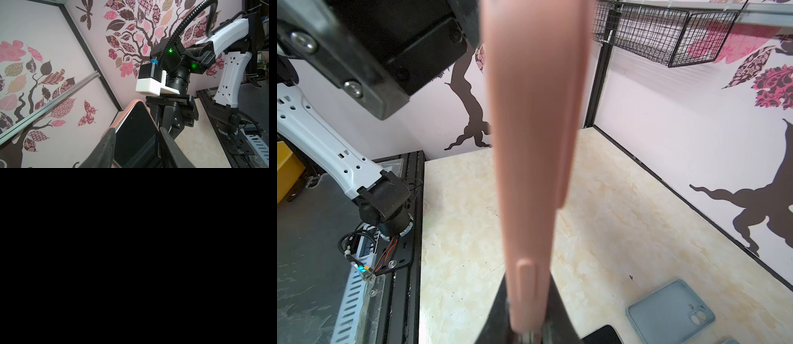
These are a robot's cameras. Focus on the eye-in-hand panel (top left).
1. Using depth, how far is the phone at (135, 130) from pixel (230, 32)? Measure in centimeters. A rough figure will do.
38cm.
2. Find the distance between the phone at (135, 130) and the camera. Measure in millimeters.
123mm.
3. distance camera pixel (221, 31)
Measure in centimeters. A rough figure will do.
28cm.
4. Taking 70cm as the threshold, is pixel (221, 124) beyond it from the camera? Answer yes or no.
No.
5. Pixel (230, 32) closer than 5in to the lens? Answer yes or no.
No.
